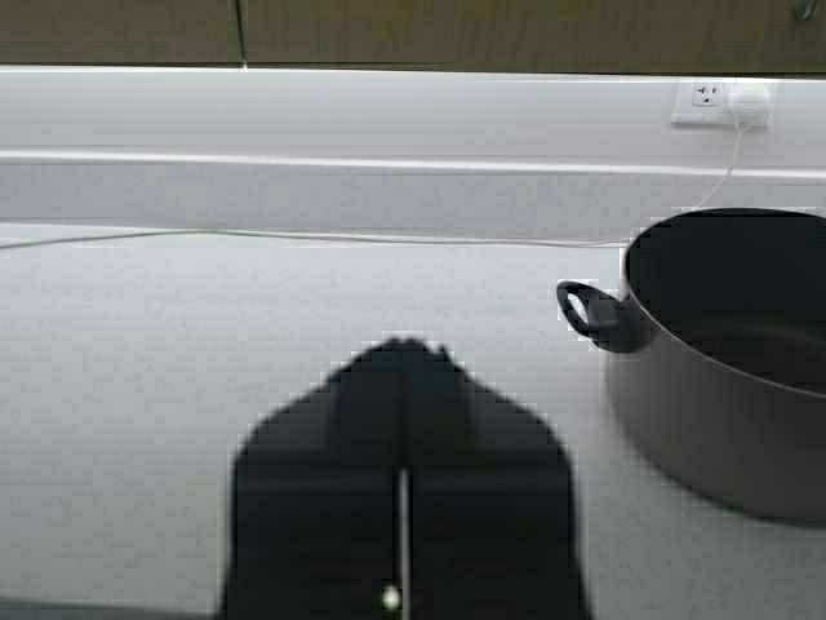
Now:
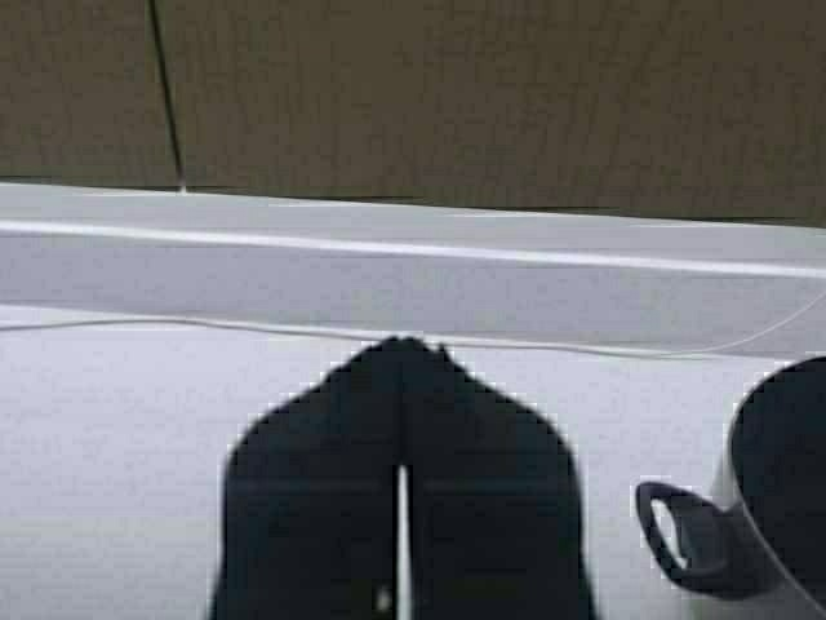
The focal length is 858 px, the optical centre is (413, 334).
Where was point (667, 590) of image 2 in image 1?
[592, 383]
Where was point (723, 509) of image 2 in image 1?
[620, 300]
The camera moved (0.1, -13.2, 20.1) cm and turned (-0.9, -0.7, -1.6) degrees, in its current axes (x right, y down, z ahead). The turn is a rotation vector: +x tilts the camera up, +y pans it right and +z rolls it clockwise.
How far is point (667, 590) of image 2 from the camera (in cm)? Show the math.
In image 1: (592, 383)
Lens distortion: small
Without the rotation = (592, 383) rotated by (0.9, 0.7, 1.6) degrees = (602, 375)
Disparity in y = 375 - 590 = -215 px
Pixels from centre = 375 - 334 = 41 px
Depth = (focal length · move down - pixels from centre · move ahead) / disparity = (858 · (-13.2) - 41 · 20.1) / (-215) = (-11325.6 - 824.1) / (-215) = -12149.7 / (-215) = 56.5 cm
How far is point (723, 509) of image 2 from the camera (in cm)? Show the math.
In image 1: (620, 300)
Lens distortion: small
Without the rotation = (620, 300) rotated by (0.9, 0.7, 1.6) degrees = (632, 292)
Disparity in y = 292 - 509 = -217 px
Pixels from centre = 292 - 334 = -42 px
Depth = (focal length · move down - pixels from centre · move ahead) / disparity = (858 · (-13.2) - (-42) · 20.1) / (-217) = (-11325.6 - (-844.2)) / (-217) = -10481.4 / (-217) = 48.3 cm
